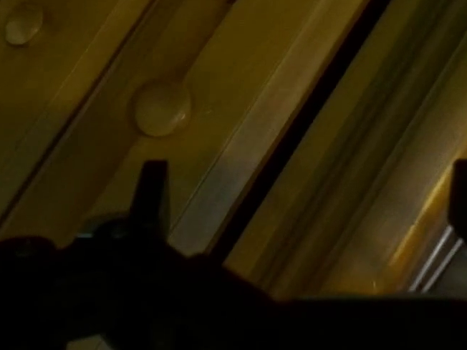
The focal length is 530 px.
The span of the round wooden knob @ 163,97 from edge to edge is 4 centimeters.
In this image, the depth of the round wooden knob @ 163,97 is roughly 38 centimeters.
